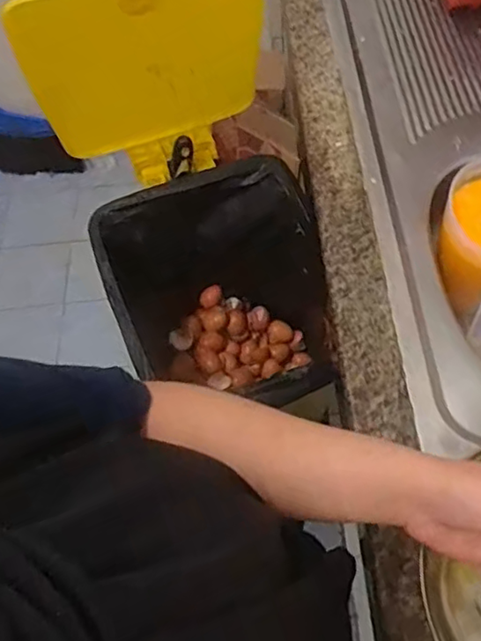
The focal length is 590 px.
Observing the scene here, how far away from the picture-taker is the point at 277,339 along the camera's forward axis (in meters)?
1.243

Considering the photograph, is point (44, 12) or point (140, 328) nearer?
point (44, 12)

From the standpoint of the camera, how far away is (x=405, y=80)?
2.704ft

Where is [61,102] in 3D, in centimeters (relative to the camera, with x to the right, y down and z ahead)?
(-24.9, -31.2, 84.7)

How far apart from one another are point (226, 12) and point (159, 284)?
0.562m

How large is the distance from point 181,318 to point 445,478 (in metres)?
0.917

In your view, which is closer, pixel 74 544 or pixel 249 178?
pixel 74 544

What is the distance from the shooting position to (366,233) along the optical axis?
0.680 meters

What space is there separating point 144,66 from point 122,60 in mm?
33

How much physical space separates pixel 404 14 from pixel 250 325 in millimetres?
660

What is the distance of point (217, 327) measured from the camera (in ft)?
4.008

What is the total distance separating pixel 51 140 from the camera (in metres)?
1.817

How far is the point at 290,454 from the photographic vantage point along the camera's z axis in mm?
400

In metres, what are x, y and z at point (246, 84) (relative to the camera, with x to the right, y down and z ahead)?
(0.010, -0.371, 0.895)

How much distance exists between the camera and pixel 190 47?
2.588ft

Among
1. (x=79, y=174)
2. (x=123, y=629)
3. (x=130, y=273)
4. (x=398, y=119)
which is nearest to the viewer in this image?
(x=123, y=629)

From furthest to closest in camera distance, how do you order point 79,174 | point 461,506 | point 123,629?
point 79,174 > point 461,506 > point 123,629

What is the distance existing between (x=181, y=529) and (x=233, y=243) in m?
0.862

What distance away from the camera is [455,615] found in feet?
1.655

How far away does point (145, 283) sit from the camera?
116.8 cm

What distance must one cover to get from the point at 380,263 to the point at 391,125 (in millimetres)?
235

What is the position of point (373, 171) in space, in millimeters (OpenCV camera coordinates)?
(171, -194, 730)

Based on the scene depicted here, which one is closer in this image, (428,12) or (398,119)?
(398,119)
